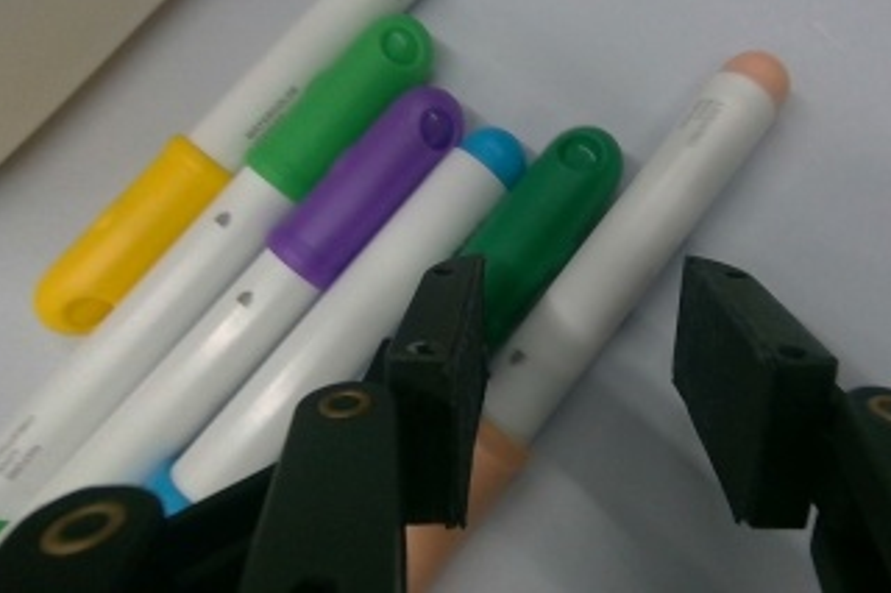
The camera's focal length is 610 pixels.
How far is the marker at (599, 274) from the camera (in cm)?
11.0
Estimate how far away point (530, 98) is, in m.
0.138
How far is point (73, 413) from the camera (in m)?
0.117
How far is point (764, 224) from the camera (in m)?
0.125
